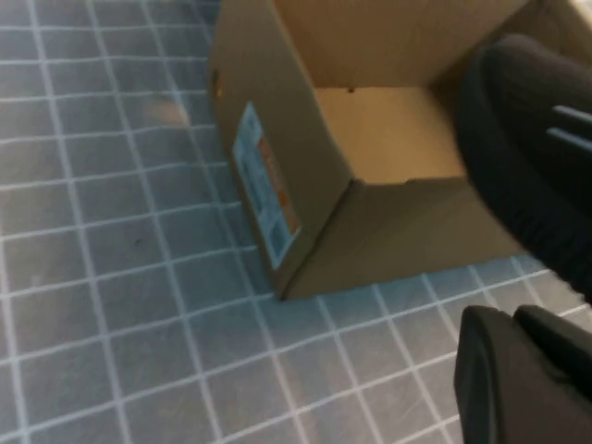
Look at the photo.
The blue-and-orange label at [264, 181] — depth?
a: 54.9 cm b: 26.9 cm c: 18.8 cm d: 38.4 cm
d: 38.4 cm
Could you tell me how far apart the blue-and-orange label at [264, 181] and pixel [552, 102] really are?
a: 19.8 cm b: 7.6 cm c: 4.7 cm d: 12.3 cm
a: 19.8 cm
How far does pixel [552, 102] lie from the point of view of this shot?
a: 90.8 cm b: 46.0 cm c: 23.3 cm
c: 23.3 cm
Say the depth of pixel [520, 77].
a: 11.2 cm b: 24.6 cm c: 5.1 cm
b: 24.6 cm
